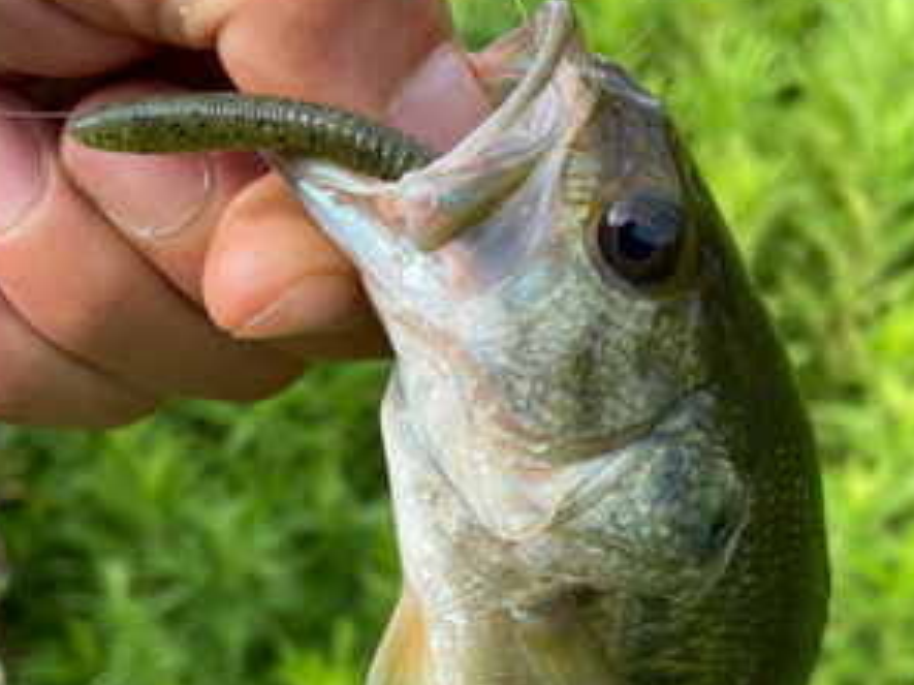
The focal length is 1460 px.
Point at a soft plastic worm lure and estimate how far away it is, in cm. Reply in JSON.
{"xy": [252, 131], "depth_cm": 18.3}
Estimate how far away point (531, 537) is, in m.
0.209
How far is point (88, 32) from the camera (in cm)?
22.4
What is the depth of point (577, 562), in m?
0.210
